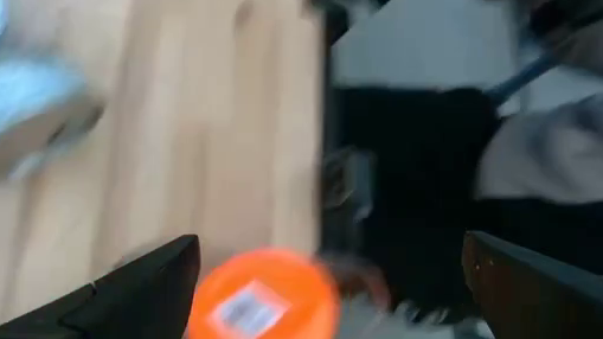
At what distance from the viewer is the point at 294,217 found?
1.155ft

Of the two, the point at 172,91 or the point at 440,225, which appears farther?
the point at 440,225

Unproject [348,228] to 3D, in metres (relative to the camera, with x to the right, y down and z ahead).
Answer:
(0.041, 0.051, 0.333)

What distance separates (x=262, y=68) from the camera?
0.37 m

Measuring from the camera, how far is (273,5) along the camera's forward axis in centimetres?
39.5

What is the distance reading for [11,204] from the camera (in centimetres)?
25.5

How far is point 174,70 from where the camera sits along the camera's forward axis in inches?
13.04

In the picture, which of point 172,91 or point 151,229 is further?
point 172,91

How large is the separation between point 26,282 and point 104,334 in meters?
0.24

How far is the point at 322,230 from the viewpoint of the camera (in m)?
0.36

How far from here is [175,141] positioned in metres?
0.32

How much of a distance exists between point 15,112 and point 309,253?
0.799ft

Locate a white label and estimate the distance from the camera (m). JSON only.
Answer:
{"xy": [239, 313], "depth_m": 0.233}

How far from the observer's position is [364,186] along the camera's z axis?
33.2cm

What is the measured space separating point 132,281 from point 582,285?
0.281 feet

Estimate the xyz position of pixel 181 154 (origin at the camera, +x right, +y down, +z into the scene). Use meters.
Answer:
(-0.099, -0.012, 0.317)

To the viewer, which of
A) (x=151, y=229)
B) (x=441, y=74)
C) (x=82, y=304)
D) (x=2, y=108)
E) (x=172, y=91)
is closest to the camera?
(x=82, y=304)

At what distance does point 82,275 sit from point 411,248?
0.35 m
